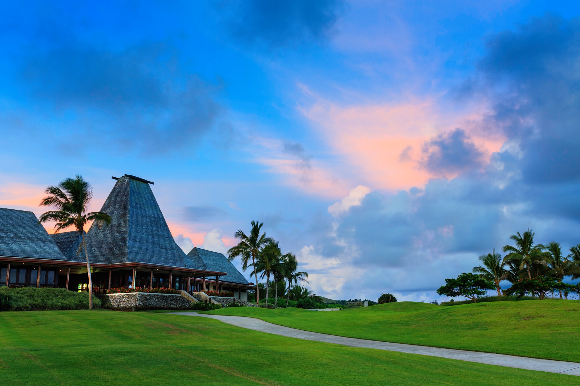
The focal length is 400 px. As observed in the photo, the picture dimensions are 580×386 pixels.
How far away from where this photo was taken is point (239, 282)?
61531 mm

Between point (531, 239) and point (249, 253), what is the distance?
36.9 m

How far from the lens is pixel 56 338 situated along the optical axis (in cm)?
1517

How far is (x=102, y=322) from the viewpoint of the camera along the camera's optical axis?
20.0 meters

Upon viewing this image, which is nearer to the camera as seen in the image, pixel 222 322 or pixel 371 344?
pixel 371 344

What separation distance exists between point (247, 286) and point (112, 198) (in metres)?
25.9

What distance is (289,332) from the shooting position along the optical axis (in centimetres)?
2052

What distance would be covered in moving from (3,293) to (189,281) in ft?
61.7

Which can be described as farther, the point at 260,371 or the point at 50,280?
the point at 50,280

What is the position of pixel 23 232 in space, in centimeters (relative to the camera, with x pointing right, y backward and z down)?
(-2487, -3694, 368)

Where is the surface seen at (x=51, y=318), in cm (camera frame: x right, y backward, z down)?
(-1299, -2153, 684)

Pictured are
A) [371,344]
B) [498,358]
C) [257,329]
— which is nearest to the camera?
[498,358]

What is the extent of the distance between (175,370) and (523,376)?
29.2 feet

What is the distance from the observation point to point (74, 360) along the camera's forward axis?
379 inches

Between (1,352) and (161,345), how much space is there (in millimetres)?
4113

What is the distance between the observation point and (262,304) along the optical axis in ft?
192

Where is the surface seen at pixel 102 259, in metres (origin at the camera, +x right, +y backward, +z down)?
(-19.68, -41.44, 6.94)

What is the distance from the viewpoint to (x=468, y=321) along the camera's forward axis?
71.2ft

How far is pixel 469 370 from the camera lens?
36.4 feet

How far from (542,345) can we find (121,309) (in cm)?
3333

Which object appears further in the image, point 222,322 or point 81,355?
point 222,322

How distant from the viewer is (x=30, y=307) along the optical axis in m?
29.1

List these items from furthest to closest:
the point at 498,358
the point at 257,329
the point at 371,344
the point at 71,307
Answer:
the point at 71,307 > the point at 257,329 > the point at 371,344 > the point at 498,358
